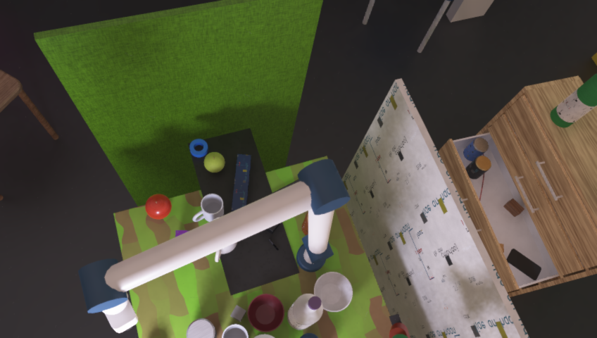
> What is the depth value of the spot at [85, 227] (meters)?
2.2 meters.
> What is the depth value of the spot at [196, 334] (meters)?
1.2 meters.
> What is the depth value of the spot at [83, 179] (meters)?
2.2 meters.
> What is the depth value of the bottle at [305, 311] (meters)?
1.1 meters.
> What is the depth value of the box at [241, 182] (meters)?
1.5 meters.
> What is the depth value of the bowl at [265, 313] (meters)?
1.3 meters.
> So is the spot at [506, 269] further from the camera than 1 meter, would you say? (yes/no)
Yes
